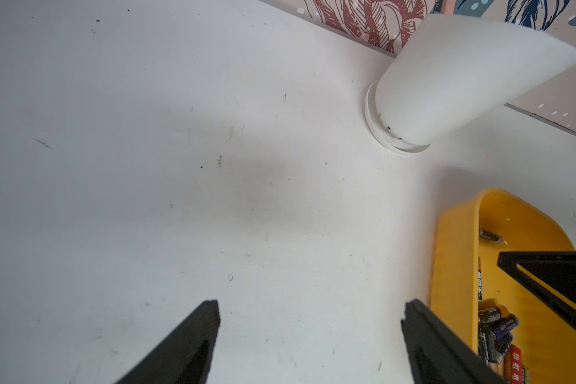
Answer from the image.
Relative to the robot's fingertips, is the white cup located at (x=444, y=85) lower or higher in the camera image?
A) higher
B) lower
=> A)
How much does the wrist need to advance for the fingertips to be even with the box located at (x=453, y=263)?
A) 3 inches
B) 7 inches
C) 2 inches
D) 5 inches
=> D)
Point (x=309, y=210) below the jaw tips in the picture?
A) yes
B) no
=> B)
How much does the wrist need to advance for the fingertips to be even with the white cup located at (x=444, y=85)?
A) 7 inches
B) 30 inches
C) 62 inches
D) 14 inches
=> A)
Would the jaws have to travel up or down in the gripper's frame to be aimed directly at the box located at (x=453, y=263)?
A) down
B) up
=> A)
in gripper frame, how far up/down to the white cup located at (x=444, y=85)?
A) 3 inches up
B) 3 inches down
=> A)
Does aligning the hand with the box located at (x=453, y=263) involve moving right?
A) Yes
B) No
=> A)
